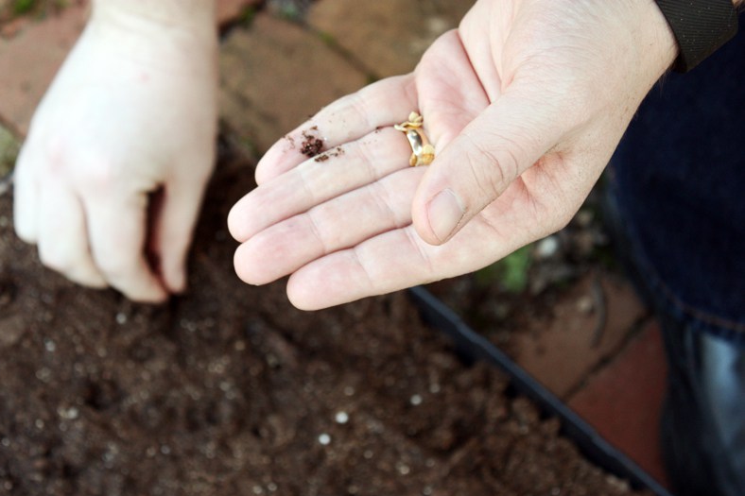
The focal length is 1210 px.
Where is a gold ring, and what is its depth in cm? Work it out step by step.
Position in the image: (417, 140)
Edges: (408, 114), (425, 164)
Apparent size = √((425 − 408)² + (164 − 114)²) = 53 px
Physical size ≈ 2.0 cm
Distance from the camera = focal length × physical size ÷ apparent size = 1210 × 2.0 ÷ 53 = 45.7 cm
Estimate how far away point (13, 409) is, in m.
0.50
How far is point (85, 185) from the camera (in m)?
0.49
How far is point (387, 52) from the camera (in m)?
0.64
